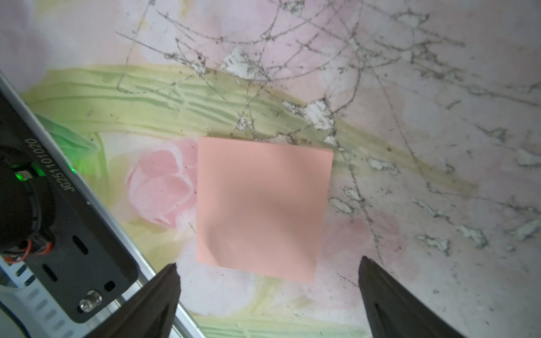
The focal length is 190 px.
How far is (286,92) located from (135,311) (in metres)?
0.111

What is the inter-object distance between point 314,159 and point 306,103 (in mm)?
30

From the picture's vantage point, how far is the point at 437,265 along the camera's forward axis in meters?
0.111

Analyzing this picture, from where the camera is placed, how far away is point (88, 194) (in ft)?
0.458

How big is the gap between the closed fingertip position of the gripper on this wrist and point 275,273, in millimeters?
25

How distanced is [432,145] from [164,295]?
14.9cm

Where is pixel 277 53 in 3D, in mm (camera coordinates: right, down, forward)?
(6, -58, 105)

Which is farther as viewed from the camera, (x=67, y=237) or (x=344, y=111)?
(x=67, y=237)

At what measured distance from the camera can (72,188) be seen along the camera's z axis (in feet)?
0.451

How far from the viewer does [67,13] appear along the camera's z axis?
0.119 metres

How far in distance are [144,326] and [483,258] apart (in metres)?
0.172

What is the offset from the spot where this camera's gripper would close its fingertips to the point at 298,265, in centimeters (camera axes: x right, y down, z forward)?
(1.8, 0.5, 1.9)

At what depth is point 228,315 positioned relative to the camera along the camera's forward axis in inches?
5.54

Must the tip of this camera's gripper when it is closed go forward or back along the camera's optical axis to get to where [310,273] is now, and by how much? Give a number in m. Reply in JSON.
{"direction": "forward", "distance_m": 0.018}

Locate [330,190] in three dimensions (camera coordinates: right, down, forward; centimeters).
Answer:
(3.7, 1.3, 11.3)

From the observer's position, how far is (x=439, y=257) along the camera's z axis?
0.362ft

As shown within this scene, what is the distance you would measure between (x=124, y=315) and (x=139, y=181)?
3.43 inches

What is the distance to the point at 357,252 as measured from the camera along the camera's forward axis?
11.7 centimetres

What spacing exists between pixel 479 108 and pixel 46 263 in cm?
29.2

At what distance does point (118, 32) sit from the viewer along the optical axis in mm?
116

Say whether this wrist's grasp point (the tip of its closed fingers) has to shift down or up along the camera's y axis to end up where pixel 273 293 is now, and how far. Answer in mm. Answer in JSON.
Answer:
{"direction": "down", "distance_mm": 31}

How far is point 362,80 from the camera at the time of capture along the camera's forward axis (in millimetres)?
101

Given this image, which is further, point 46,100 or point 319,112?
point 46,100

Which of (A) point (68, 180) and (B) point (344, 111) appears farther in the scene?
(A) point (68, 180)

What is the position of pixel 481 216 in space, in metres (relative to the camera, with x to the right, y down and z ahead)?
(0.117, 0.026, 0.104)
